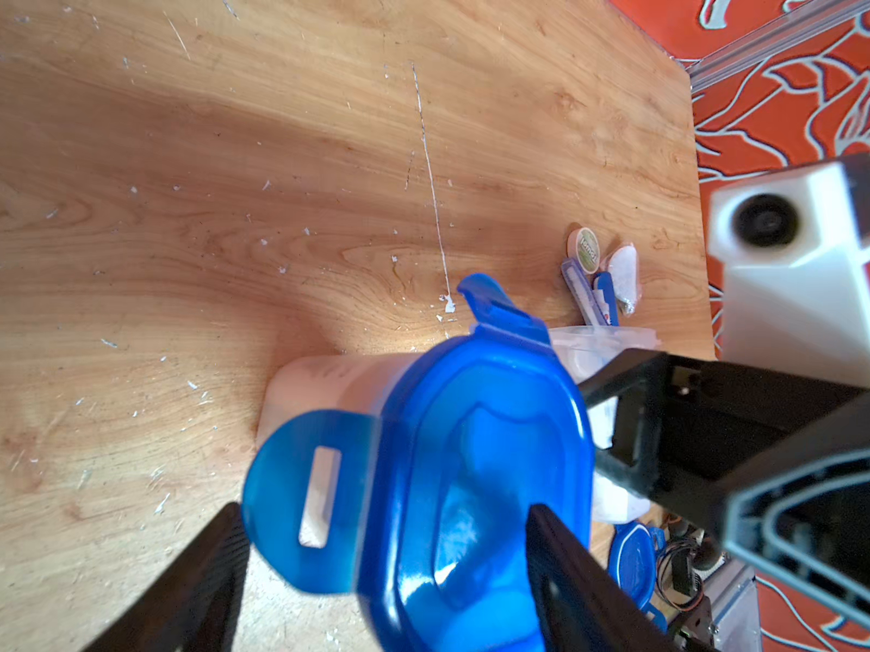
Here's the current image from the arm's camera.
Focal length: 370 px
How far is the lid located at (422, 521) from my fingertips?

0.3 inches

